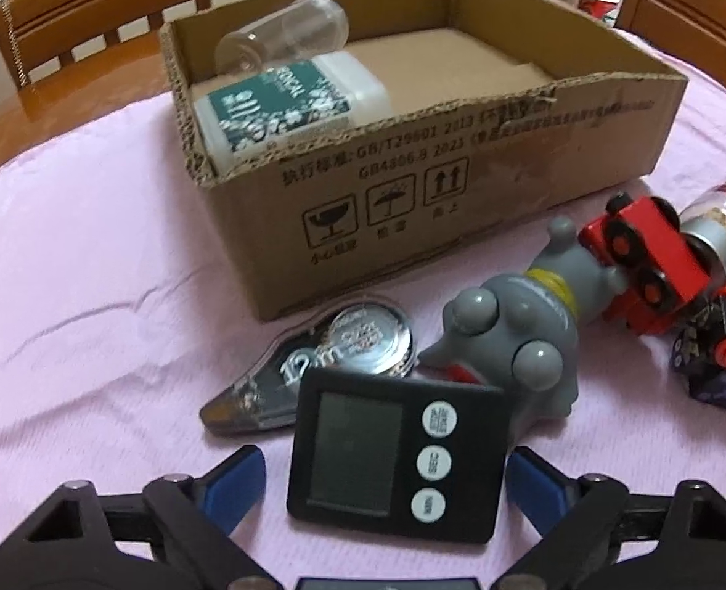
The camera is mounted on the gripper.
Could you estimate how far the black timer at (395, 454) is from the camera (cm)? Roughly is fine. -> 14 centimetres.
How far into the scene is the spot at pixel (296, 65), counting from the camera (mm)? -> 210 millimetres.
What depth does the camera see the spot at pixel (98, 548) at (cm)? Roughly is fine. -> 6 centimetres.
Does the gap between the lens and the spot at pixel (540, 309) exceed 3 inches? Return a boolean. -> True
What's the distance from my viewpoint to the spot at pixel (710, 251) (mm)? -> 146 millimetres.
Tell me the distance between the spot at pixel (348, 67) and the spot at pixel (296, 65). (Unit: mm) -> 26 millimetres.
